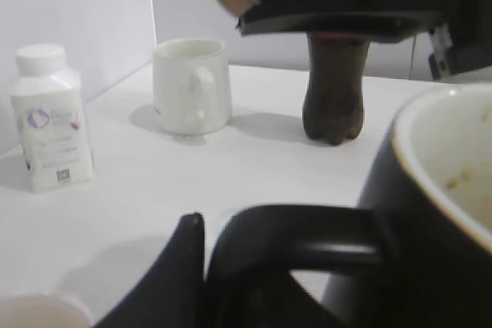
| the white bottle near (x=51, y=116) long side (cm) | 12.5 |
